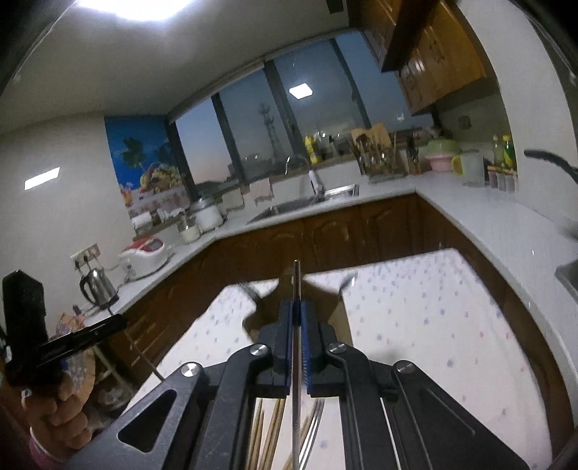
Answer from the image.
distance camera to the spot at pixel [249, 252]: 1.6 m
the fruit poster at [144, 162] distance to camera: 1.7 m
Euclidean the fruit poster at [144, 162]–the spot at pixel [311, 158]: 1.6 m
